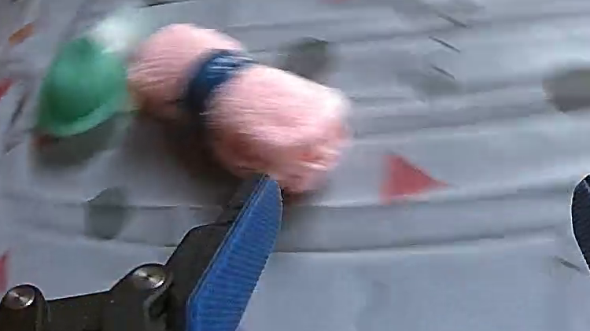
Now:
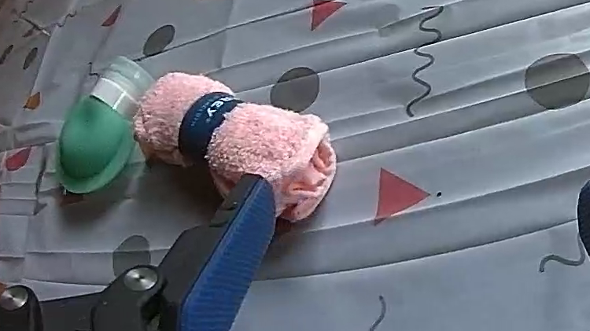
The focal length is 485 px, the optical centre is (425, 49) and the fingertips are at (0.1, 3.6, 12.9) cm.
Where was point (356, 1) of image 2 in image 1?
out of view
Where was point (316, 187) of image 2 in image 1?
[325, 161]
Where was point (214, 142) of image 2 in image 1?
[215, 100]
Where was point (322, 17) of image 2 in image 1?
out of view
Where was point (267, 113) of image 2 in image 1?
[280, 78]
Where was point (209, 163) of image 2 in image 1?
[205, 122]
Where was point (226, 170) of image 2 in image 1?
[224, 131]
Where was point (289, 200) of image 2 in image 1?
[293, 171]
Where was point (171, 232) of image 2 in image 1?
[154, 190]
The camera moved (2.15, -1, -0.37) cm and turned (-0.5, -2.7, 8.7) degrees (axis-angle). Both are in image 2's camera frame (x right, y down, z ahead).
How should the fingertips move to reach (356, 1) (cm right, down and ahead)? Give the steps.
Same point in image 1: out of view, so can't triangulate
Estimated depth ≈ 29.3 cm
Right of the camera = (x − centre x) × depth / focal length = (356 − 425) × 29.3 / 485 = -4.2 cm
Down from the camera = (y − centre y) × depth / focal length = (1 − 49) × 29.3 / 485 = -2.9 cm
Offset = (right, down, depth) − fingertips = (-4.2, -2.9, 29.3) − (0.1, 3.6, 12.9) = (-4.3, -6.5, 16.4) cm
Would the fingertips close on that exact spot? no
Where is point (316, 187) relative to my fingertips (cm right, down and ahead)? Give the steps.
Same point in image 1: (325, 161)
Lens distortion: small
Corrected for the turn = (325, 161) rotated by (0.5, 2.7, -8.7) degrees = (366, 168)
Parallax in x = 366 − 316 = 50 px
Pixels from centre = 366 − 425 = -59 px
Depth = (focal length × move right − pixels from centre × move ahead) / parallax = (485 × 2.15 − (-59) × (-0.37)) / 50 = (1042.75 − 21.83) / 50 = 1020.92 / 50 = 20.4 cm
Right of the camera ≈ -4.8 cm
Down from the camera ≈ 6.1 cm
Offset = (right, down, depth) − fingertips = (-4.8, 6.1, 20.4) − (0.1, 3.6, 12.9) = (-4.9, 2.5, 7.5) cm
Would the fingertips close on that exact spot? no
